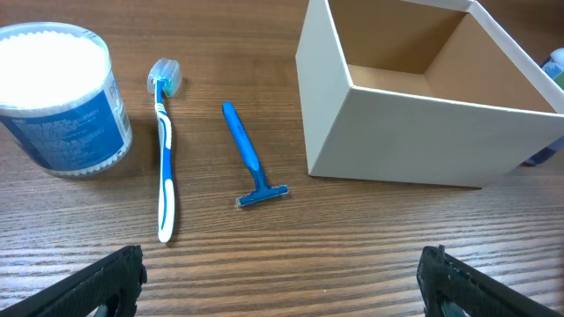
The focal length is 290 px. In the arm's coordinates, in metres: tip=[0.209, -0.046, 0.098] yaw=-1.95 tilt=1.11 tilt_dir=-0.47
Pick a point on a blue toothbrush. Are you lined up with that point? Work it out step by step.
Blue toothbrush: at (165, 76)
Where the gripper would land, going straight down: (250, 316)
Gap right in the image: about -0.100 m
Gap up in the image: about 0.200 m
Image right, in the arm's axes = (cos(yaw), sin(yaw)) = (cos(-1.95), sin(-1.95)) = (-0.370, -0.929)
Image up, in the arm's axes = (-sin(yaw), cos(yaw)) = (0.929, -0.370)
Move = gap right * image right + gap up * image up = -0.100 * (-0.370, -0.929) + 0.200 * (0.929, -0.370) = (0.223, 0.019) m
New position = tip + move = (0.209, -0.046) + (0.223, 0.019) = (0.432, -0.027) m
Length of the move = sqrt(0.223^2 + 0.019^2) = 0.224 m
Lined up (within 0.02 m)? 0.224 >= 0.02, so no
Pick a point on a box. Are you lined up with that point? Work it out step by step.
Box: at (434, 104)
Where the gripper would land, going straight down: (250, 316)
Gap right in the image: about 0.111 m
Gap up in the image: about 0.121 m
Image right, in the arm's axes = (cos(yaw), sin(yaw)) = (cos(-1.95), sin(-1.95)) = (-0.370, -0.929)
Image up, in the arm's axes = (-sin(yaw), cos(yaw)) = (0.929, -0.370)
Move = gap right * image right + gap up * image up = 0.111 * (-0.370, -0.929) + 0.121 * (0.929, -0.370) = (0.071, -0.148) m
New position = tip + move = (0.209, -0.046) + (0.071, -0.148) = (0.280, -0.194) m
Length of the move = sqrt(0.071^2 + (-0.148)^2) = 0.164 m
Lined up (within 0.02 m)? 0.164 >= 0.02, so no
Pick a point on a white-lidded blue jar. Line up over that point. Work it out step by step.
White-lidded blue jar: at (63, 114)
Where the gripper would land, going straight down: (250, 316)
Gap right in the image: about -0.127 m
Gap up in the image: about 0.094 m
Image right, in the arm's axes = (cos(yaw), sin(yaw)) = (cos(-1.95), sin(-1.95)) = (-0.370, -0.929)
Image up, in the arm's axes = (-sin(yaw), cos(yaw)) = (0.929, -0.370)
Move = gap right * image right + gap up * image up = -0.127 * (-0.370, -0.929) + 0.094 * (0.929, -0.370) = (0.134, 0.083) m
New position = tip + move = (0.209, -0.046) + (0.134, 0.083) = (0.343, 0.037) m
Length of the move = sqrt(0.134^2 + 0.083^2) = 0.158 m
Lined up before moving (within 0.02 m)? 0.158 >= 0.02, so no
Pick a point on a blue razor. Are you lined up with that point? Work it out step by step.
Blue razor: at (265, 192)
Where the gripper would land, going straight down: (250, 316)
Gap right in the image: about 0.005 m
Gap up in the image: about 0.088 m
Image right, in the arm's axes = (cos(yaw), sin(yaw)) = (cos(-1.95), sin(-1.95)) = (-0.370, -0.929)
Image up, in the arm's axes = (-sin(yaw), cos(yaw)) = (0.929, -0.370)
Move = gap right * image right + gap up * image up = 0.005 * (-0.370, -0.929) + 0.088 * (0.929, -0.370) = (0.080, -0.037) m
New position = tip + move = (0.209, -0.046) + (0.080, -0.037) = (0.289, -0.083) m
Length of the move = sqrt(0.080^2 + (-0.037)^2) = 0.088 m
Lined up (within 0.02 m)? 0.088 >= 0.02, so no
